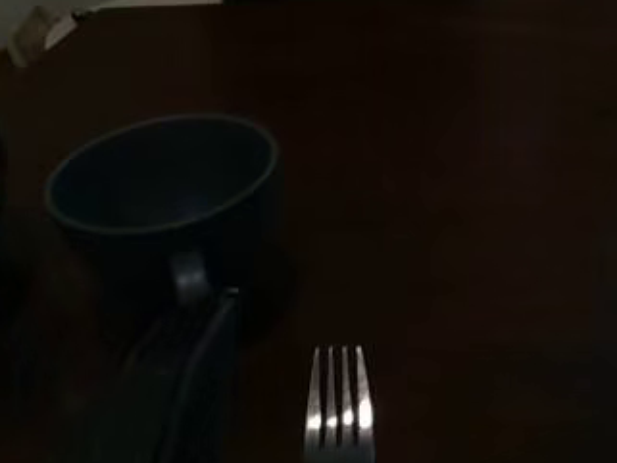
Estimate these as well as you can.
Is pixel (394, 221) more remote from the camera than pixel (298, 341)?
[1] No
[2] Yes
Answer:
[2]
i need the depth for pixel (29, 339)
[1] 66 cm
[2] 133 cm
[3] 33 cm
Answer:
[3]
Estimate the distance between the camera and pixel (50, 198).
[1] 29 cm
[2] 59 cm
Answer:
[1]
Camera distance of pixel (612, 260)?
[1] 47 cm
[2] 33 cm
[3] 68 cm
[4] 99 cm
Answer:
[2]
distance from pixel (552, 241) to pixel (29, 339)?
[1] 34 cm
[2] 23 cm
Answer:
[2]
